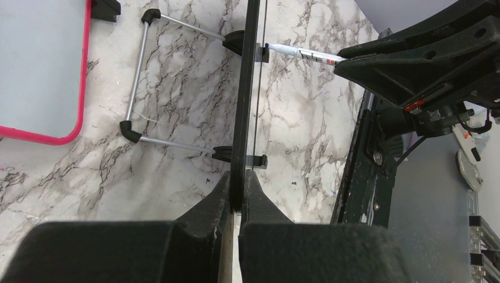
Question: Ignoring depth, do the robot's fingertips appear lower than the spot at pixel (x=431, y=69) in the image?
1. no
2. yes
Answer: 2

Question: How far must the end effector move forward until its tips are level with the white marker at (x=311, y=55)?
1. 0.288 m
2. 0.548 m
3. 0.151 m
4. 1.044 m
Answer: 3

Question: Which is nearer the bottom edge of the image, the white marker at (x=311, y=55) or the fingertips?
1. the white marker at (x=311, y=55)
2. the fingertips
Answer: 2

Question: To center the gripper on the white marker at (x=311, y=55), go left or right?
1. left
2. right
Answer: 2

